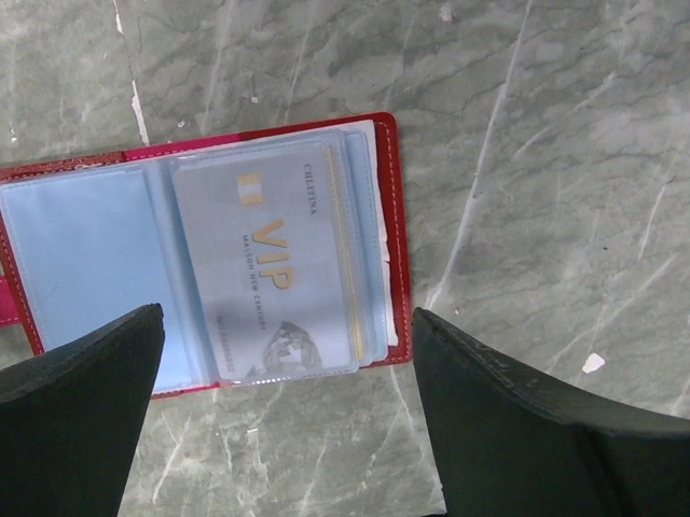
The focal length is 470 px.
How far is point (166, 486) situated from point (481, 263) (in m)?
0.178

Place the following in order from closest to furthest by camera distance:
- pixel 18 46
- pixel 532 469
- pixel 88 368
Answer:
1. pixel 532 469
2. pixel 88 368
3. pixel 18 46

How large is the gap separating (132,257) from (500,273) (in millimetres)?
149

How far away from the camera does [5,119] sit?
16.2 centimetres

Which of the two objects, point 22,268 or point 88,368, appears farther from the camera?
point 22,268

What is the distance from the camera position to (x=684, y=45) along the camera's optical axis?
18.1 cm

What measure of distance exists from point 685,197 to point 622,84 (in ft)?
0.179

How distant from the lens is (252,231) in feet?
0.554

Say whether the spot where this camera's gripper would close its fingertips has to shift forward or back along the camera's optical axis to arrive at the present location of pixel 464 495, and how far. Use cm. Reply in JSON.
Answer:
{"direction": "back", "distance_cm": 4.6}

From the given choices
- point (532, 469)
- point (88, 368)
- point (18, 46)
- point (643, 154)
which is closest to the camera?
point (532, 469)

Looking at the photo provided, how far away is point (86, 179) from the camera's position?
0.164m

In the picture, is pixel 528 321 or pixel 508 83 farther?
pixel 528 321

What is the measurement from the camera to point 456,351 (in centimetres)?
10.7

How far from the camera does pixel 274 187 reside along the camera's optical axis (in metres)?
0.165

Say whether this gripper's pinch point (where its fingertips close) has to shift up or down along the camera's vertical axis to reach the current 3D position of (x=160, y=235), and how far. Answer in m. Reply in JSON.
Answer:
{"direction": "up", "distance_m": 0.027}

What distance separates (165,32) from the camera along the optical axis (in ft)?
0.526

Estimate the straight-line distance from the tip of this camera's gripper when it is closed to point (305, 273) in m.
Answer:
0.030

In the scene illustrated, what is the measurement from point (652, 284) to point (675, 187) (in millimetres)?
41

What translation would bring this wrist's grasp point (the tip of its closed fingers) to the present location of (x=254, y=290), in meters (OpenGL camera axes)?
(-0.015, 0.006, -0.028)

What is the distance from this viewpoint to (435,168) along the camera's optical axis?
184 mm

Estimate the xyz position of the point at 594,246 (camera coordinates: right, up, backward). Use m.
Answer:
(0.102, 0.005, -0.200)

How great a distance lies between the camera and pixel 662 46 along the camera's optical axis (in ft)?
0.591

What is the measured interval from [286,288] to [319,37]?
9.2 cm

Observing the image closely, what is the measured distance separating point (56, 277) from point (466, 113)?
0.553ft

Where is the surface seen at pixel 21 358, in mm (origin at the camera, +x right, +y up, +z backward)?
(-141, -43, -189)

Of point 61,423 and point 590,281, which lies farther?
point 590,281

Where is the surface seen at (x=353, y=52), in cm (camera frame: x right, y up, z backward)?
(0.3, 7.5, -16.9)
